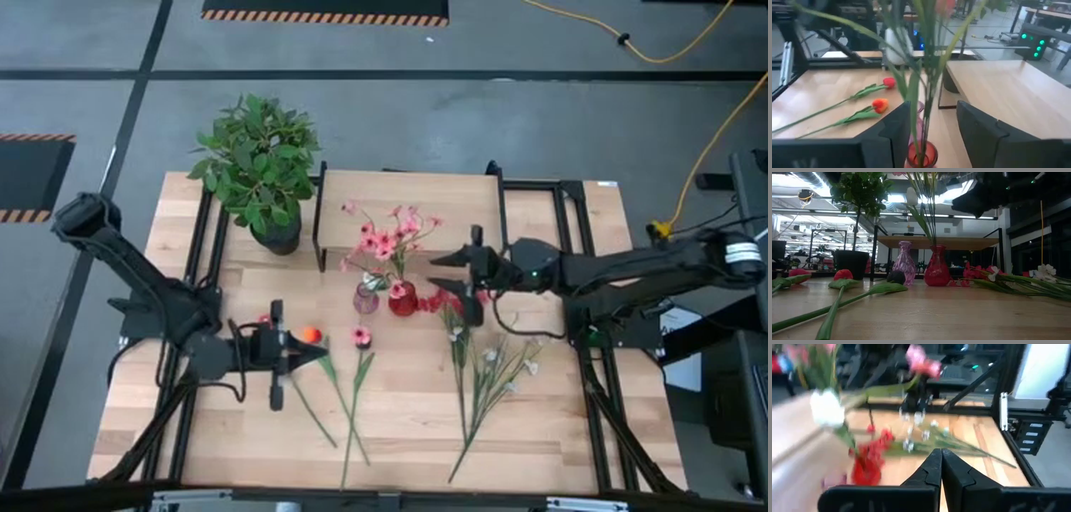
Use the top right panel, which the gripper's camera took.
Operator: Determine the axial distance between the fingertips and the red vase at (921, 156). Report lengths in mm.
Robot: 56 mm.
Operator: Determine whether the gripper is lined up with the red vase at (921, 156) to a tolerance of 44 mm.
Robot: No.
